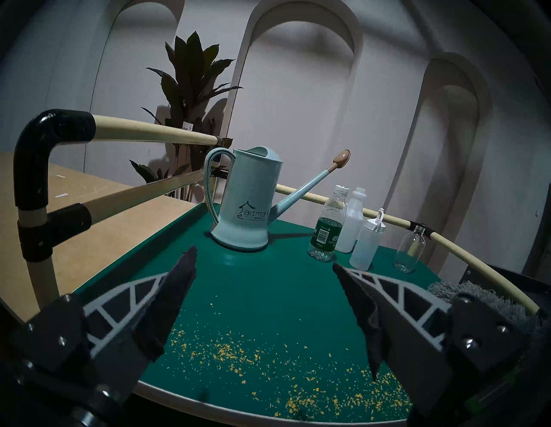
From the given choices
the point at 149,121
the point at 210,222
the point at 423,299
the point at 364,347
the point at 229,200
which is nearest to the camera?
the point at 423,299

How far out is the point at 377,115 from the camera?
1364 millimetres

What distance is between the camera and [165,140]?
0.33m

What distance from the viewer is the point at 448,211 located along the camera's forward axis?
5.644ft

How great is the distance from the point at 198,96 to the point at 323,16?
115.9 cm

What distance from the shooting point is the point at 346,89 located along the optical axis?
1.44m

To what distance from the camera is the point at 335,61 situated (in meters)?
1.44

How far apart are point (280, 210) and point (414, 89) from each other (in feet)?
5.01

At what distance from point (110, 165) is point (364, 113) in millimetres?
2107

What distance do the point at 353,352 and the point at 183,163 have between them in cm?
140.2

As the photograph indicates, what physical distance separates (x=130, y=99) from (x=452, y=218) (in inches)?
116.89

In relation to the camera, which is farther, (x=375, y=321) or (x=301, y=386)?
(x=301, y=386)

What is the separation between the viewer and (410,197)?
5.600ft

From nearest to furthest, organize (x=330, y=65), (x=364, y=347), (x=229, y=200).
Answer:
(x=364, y=347) → (x=229, y=200) → (x=330, y=65)

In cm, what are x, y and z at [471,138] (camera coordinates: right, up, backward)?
(180.8, 66.6, -154.2)

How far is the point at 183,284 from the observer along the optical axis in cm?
9.8

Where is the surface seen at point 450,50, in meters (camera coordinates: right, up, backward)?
(1.387, 1.253, -1.187)

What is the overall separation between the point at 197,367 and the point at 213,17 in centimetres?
182.5

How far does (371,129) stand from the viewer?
1.39 m

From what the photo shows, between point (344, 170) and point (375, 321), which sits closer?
point (375, 321)

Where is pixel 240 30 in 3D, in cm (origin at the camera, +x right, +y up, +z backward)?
(-20.1, 121.4, -122.9)

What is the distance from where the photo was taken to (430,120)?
1537 millimetres

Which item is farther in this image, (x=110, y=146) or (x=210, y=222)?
(x=110, y=146)
